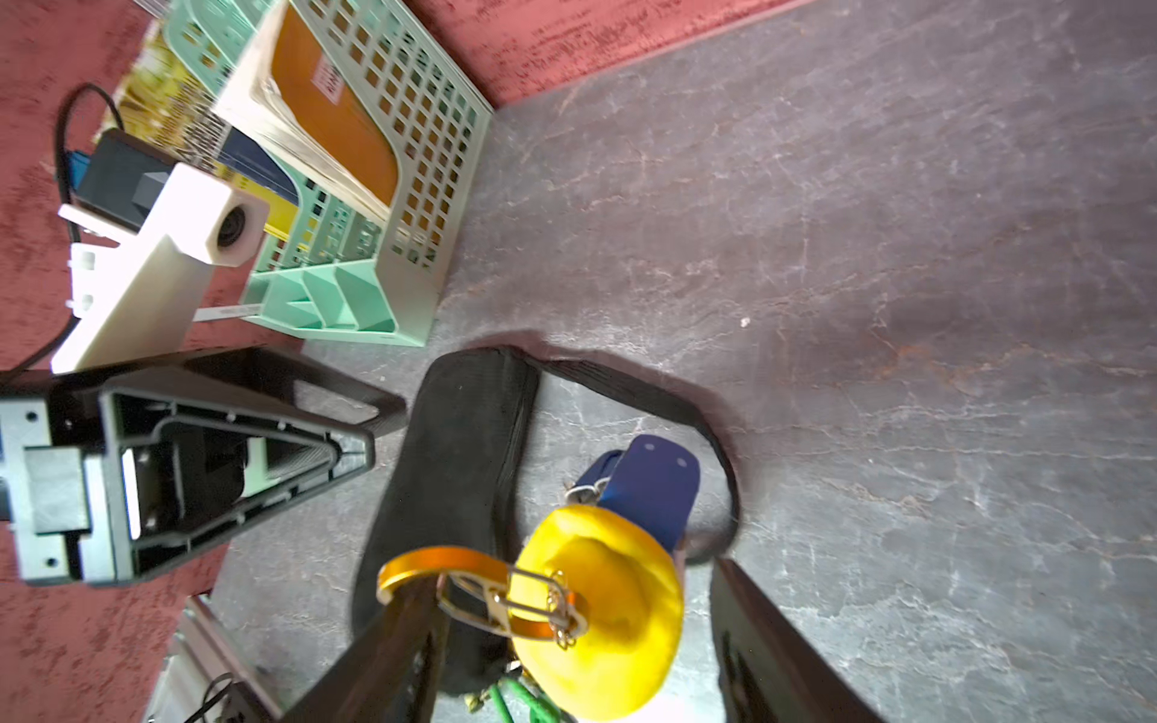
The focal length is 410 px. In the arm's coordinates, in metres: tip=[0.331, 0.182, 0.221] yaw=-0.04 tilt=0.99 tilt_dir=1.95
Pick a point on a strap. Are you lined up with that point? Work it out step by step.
Strap: pixel (604, 380)
Where the gripper would land if lowered straight down: (644, 574)
Gap right in the image: about -0.092 m
Gap up in the image: about 0.125 m
Image right, in the arm's axes = (cos(yaw), sin(yaw)) = (cos(-0.04), sin(-0.04)) = (0.999, -0.040)
Image up, in the arm's axes = (-sin(yaw), cos(yaw)) = (0.040, 0.999)
Move = gap right * image right + gap up * image up = -0.092 * (0.999, -0.040) + 0.125 * (0.040, 0.999) = (-0.087, 0.129) m
New position = tip + move = (0.331, 0.182) + (-0.087, 0.129) = (0.244, 0.311) m
Distance to move = sqrt((-0.087)^2 + 0.129^2) = 0.156 m
Lined up (within 0.02 m)? 0.156 >= 0.02, so no
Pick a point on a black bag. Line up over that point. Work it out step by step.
Black bag: pixel (448, 500)
Where the gripper would land if lowered straight down: (644, 574)
Gap right in the image: about -0.236 m
Gap up in the image: about 0.037 m
Image right, in the arm's axes = (cos(yaw), sin(yaw)) = (cos(-0.04), sin(-0.04)) = (0.999, -0.040)
Image up, in the arm's axes = (-sin(yaw), cos(yaw)) = (0.040, 0.999)
Move = gap right * image right + gap up * image up = -0.236 * (0.999, -0.040) + 0.037 * (0.040, 0.999) = (-0.234, 0.046) m
New position = tip + move = (0.331, 0.182) + (-0.234, 0.046) = (0.097, 0.228) m
Distance to move = sqrt((-0.234)^2 + 0.046^2) = 0.238 m
Lined up before the move (within 0.02 m)? 0.238 >= 0.02, so no
